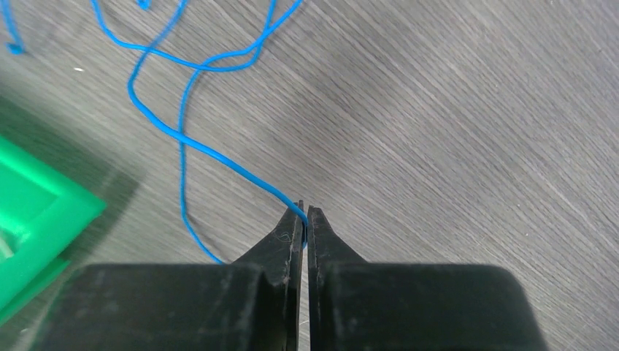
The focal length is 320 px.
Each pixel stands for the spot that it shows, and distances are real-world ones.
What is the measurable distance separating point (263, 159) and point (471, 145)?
0.126 metres

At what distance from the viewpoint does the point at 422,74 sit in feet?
0.582

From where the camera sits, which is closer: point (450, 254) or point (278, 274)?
point (278, 274)

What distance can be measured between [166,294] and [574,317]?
1.030 feet

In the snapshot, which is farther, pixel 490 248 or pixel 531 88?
pixel 490 248

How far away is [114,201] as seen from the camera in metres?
0.171

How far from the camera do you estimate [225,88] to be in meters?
0.164

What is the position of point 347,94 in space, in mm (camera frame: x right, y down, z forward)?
(20, -45, 174)

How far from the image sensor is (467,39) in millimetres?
176

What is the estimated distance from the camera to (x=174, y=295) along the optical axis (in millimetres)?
32

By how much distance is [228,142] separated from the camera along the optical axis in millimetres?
171

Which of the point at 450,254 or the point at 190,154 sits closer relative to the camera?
the point at 190,154

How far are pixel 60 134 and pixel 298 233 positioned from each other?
140 millimetres

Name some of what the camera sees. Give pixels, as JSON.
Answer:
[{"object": "blue wire", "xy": [241, 170]}]

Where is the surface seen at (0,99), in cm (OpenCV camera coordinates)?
(-15.0, -3.7, 15.1)

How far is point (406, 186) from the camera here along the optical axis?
0.633 feet

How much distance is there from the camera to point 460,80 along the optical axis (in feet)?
0.594

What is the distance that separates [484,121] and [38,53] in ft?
0.785
